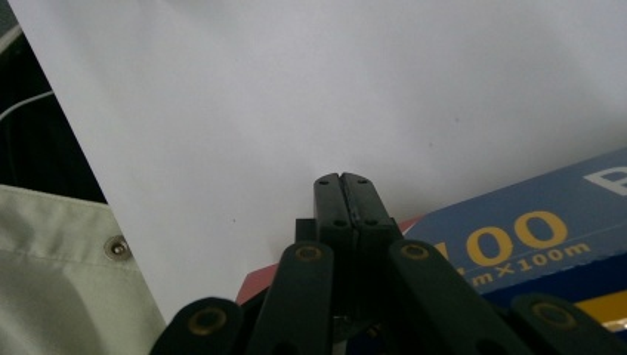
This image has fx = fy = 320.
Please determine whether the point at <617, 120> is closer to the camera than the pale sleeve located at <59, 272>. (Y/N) Y
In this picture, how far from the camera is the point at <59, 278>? 19.5 centimetres
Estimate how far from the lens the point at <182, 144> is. 15.1 centimetres
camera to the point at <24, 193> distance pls 19.8 centimetres
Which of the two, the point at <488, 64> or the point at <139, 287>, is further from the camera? the point at <139, 287>
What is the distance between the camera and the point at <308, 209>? 14.1 centimetres
